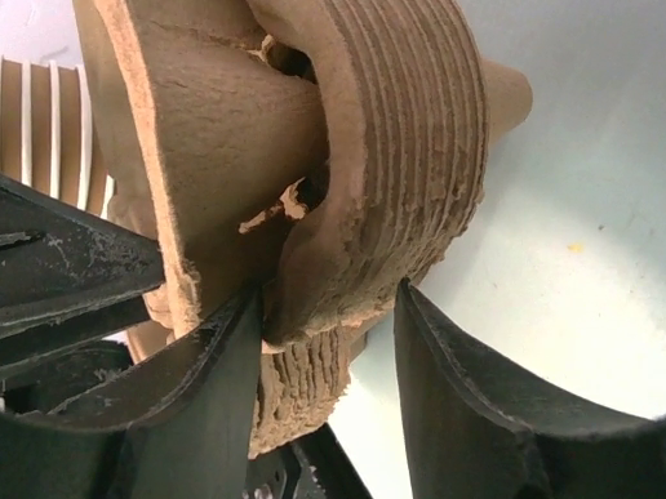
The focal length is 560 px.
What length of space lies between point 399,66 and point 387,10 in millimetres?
13

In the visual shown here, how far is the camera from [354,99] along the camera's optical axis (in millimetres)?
106

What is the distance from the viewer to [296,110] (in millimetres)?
117

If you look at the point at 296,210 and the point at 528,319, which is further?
the point at 528,319

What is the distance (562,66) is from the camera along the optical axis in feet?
0.563

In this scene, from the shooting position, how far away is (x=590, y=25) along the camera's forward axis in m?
0.163

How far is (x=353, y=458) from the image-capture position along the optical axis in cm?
29.1

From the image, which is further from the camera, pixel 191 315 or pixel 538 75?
pixel 538 75

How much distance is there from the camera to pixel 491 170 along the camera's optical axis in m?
0.200

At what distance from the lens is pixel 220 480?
0.084 metres

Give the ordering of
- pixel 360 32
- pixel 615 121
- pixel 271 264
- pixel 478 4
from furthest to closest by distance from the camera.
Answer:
pixel 478 4, pixel 615 121, pixel 271 264, pixel 360 32

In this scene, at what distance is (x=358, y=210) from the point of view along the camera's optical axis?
0.111 meters

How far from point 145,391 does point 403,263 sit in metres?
0.074

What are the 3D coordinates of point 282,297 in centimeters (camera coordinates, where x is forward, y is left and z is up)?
(13.3, 1.2, -1.1)

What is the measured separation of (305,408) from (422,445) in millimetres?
120

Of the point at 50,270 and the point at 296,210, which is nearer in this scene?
the point at 296,210

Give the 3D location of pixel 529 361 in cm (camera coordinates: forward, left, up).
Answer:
(18.8, -6.6, -3.8)

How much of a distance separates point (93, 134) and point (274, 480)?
232mm

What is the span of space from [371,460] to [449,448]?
8.49 inches

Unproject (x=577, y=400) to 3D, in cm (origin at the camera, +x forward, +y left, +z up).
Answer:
(7.9, -3.4, -2.1)

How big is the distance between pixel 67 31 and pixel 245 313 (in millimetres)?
518

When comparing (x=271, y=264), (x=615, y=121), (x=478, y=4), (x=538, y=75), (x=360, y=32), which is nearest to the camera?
(x=360, y=32)

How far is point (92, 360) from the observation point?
0.348m
